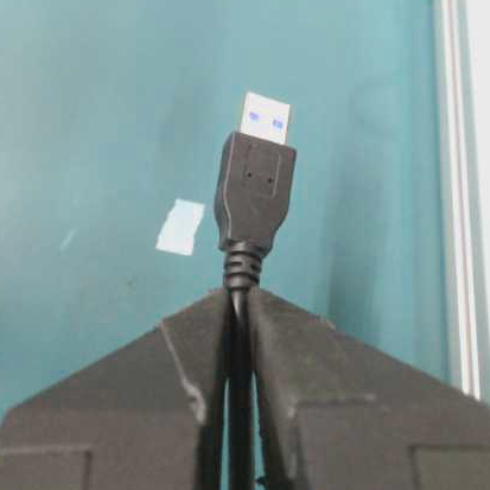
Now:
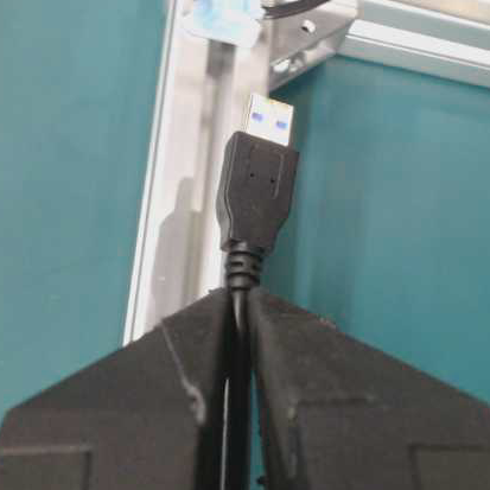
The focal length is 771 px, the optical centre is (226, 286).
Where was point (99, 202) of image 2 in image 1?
[403, 168]
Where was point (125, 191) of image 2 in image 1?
[424, 157]
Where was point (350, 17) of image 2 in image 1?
out of view
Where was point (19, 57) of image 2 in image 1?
[312, 47]
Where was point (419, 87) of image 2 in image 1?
out of view
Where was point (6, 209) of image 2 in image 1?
[324, 179]
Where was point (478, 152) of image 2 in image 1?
out of view
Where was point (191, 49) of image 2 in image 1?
[487, 19]
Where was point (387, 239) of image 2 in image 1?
out of view
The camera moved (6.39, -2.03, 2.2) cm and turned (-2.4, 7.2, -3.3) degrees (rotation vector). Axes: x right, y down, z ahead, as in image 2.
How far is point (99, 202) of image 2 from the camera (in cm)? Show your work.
Same point in image 1: (403, 168)
Lens distortion: small
Corrected for the turn = (403, 168) rotated by (2.4, -7.2, 3.3) degrees = (312, 145)
Parallax in x = 312 - 99 = 213 px
Pixels from centre = 312 - 226 = 86 px
Depth = (focal length · move right - pixels from centre · move ahead) / parallax = (771 · 6.39 - 86 · 2.2) / 213 = (4926.69 - 189.2) / 213 = 4737.49 / 213 = 22.2 cm
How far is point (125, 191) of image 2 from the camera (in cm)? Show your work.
Same point in image 1: (424, 157)
Lens distortion: small
Corrected for the turn = (424, 157) rotated by (2.4, -7.2, 3.3) degrees = (332, 136)
Parallax in x = 332 - 125 = 207 px
Pixels from centre = 332 - 226 = 106 px
Depth = (focal length · move right - pixels from centre · move ahead) / parallax = (771 · 6.39 - 106 · 2.2) / 207 = (4926.69 - 233.2) / 207 = 4693.49 / 207 = 22.7 cm
